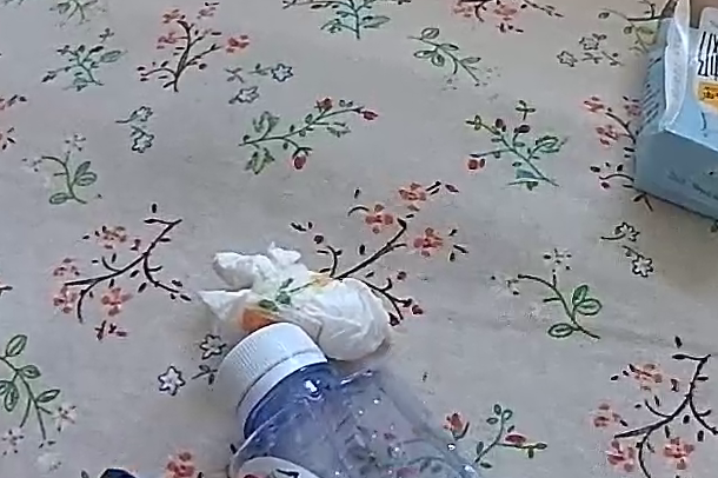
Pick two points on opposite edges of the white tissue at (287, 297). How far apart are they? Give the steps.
Real size ~ 5.6 cm
Edges: (223, 280), (389, 324)
Size in the image = sqrt((389 - 223)**2 + (324 - 280)**2) = 172 px
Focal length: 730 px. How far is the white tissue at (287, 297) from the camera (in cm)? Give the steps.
Depth = focal length * real size / size in the image = 730 * 5.6 / 172 = 23.8 cm
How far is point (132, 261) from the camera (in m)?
0.249
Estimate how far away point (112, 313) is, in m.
0.237
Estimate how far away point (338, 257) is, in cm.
25.7
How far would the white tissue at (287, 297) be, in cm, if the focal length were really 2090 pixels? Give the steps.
Depth = focal length * real size / size in the image = 2090 * 5.6 / 172 = 68.0 cm
